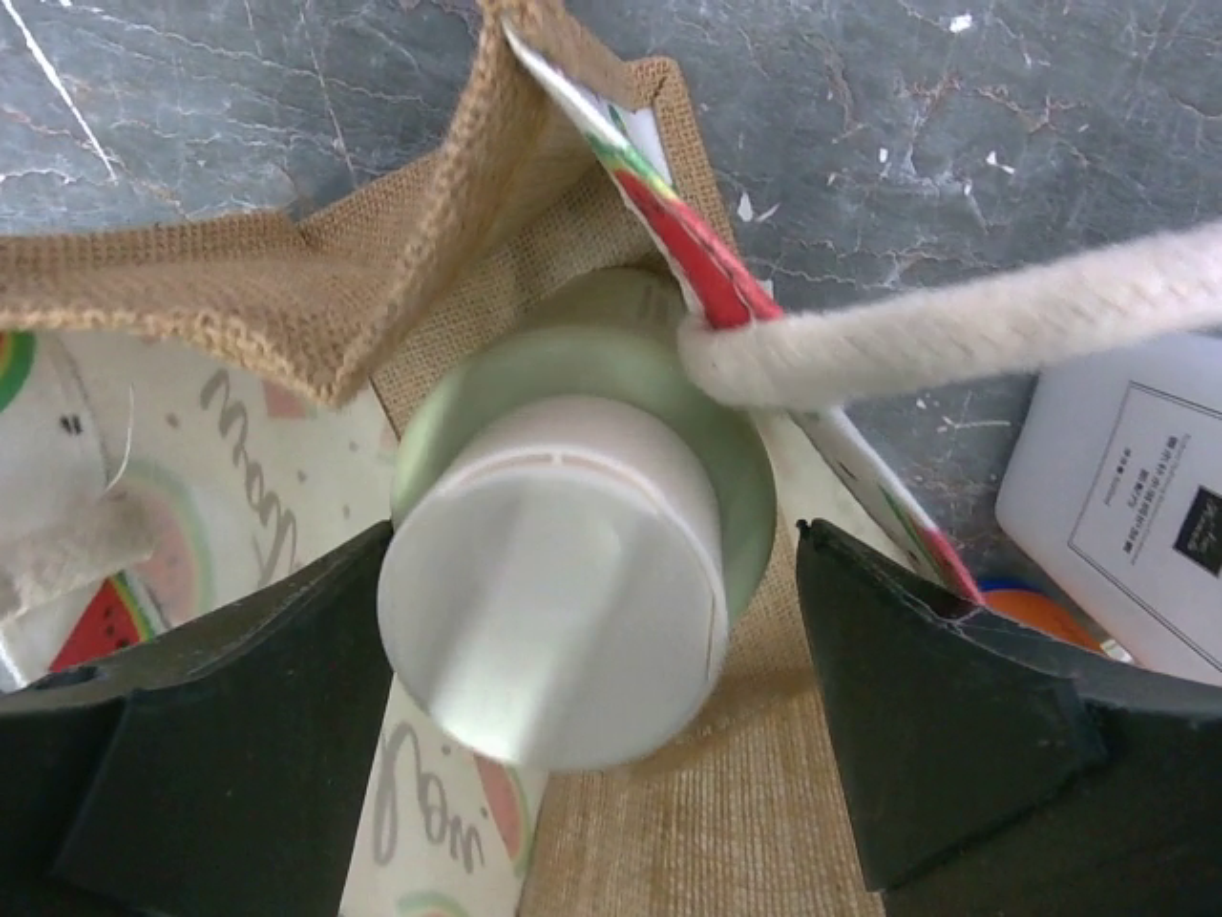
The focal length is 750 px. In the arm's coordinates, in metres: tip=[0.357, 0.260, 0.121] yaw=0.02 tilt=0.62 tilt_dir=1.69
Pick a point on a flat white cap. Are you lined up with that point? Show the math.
Flat white cap: at (554, 593)
Where the gripper would land, going straight down: (601, 545)
Gap right in the image ~ -0.002 m
Gap up in the image ~ 0.014 m (measured in the arm's xy plane; from this camera angle, the point appears below the landing spot)
Image right, in the arm's axes = (cos(yaw), sin(yaw)) = (cos(0.02), sin(0.02)) = (1.000, 0.020)
Image up, in the arm's axes = (-sin(yaw), cos(yaw)) = (-0.020, 1.000)
Move = gap right * image right + gap up * image up = -0.002 * (1.000, 0.020) + 0.014 * (-0.020, 1.000) = (-0.002, 0.014) m
Target = tip + move = (0.357, 0.260) + (-0.002, 0.014) = (0.355, 0.274) m
Length of the move = sqrt((-0.002)**2 + 0.014**2) = 0.014 m
Lined up (within 0.02 m)? 0.014 < 0.02, so yes
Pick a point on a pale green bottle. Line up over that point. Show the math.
Pale green bottle: at (736, 478)
Where the gripper would land, going straight down: (601, 545)
Gap right in the image ~ 0.024 m
Gap up in the image ~ 0.021 m
Image right, in the arm's axes = (cos(yaw), sin(yaw)) = (cos(0.02), sin(0.02)) = (1.000, 0.020)
Image up, in the arm's axes = (-sin(yaw), cos(yaw)) = (-0.020, 1.000)
Move = gap right * image right + gap up * image up = 0.024 * (1.000, 0.020) + 0.021 * (-0.020, 1.000) = (0.024, 0.021) m
Target = tip + move = (0.357, 0.260) + (0.024, 0.021) = (0.381, 0.281) m
Length of the move = sqrt(0.024**2 + 0.021**2) = 0.032 m
Lined up to begin with (within 0.02 m)? 0.032 >= 0.02, so no
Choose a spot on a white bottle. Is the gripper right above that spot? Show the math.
White bottle: at (1127, 516)
Where the gripper would land, going straight down: (601, 545)
Gap right in the image ~ 0.124 m
Gap up in the image ~ -0.004 m
Image right, in the arm's axes = (cos(yaw), sin(yaw)) = (cos(0.02), sin(0.02)) = (1.000, 0.020)
Image up, in the arm's axes = (-sin(yaw), cos(yaw)) = (-0.020, 1.000)
Move = gap right * image right + gap up * image up = 0.124 * (1.000, 0.020) + (-0.004) * (-0.020, 1.000) = (0.124, -0.002) m
Target = tip + move = (0.357, 0.260) + (0.124, -0.002) = (0.481, 0.258) m
Length of the move = sqrt(0.124**2 + (-0.002)**2) = 0.124 m
Lined up (within 0.02 m)? 0.124 >= 0.02, so no
